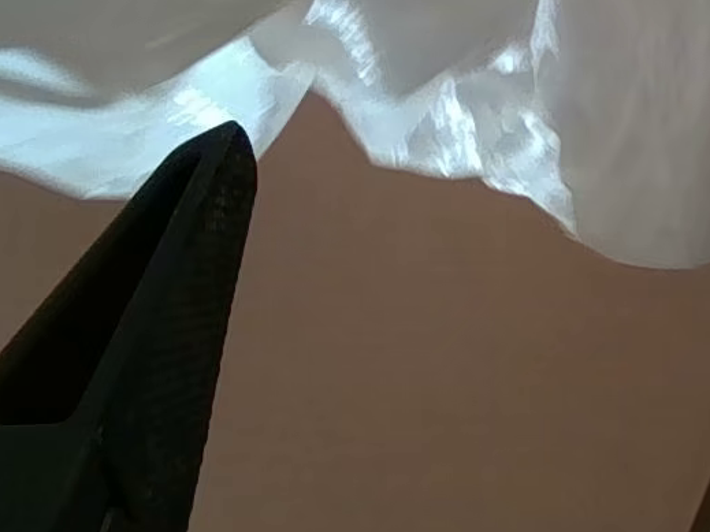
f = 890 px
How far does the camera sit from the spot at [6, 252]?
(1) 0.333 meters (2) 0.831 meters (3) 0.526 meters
1
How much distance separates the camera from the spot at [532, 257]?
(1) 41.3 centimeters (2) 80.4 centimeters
1
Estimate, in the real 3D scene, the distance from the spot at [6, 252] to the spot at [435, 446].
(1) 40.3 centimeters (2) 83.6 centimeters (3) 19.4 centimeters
3
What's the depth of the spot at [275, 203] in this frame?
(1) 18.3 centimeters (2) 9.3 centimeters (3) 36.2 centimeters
3
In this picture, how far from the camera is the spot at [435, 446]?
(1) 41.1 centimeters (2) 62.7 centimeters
1
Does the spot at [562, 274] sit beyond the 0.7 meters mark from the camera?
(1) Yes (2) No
2
